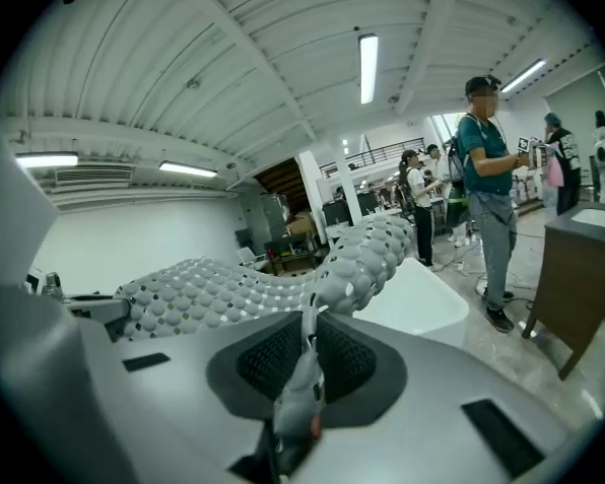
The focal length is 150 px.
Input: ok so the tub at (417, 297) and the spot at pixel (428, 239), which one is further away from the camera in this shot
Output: spot at pixel (428, 239)
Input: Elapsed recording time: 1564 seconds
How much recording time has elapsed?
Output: 1564 seconds
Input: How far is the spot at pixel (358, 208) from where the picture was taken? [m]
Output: 3.06
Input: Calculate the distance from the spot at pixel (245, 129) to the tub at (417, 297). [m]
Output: 3.10
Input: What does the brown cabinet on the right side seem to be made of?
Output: Dark brown wood
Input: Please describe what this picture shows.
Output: A wide-angle view of a large white room with a grey scaly, textured object and gripper parts up close, and several people standing around on the right.
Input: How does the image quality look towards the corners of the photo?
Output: The corners are dark and the view is curved, as if taken through a fisheye lens.
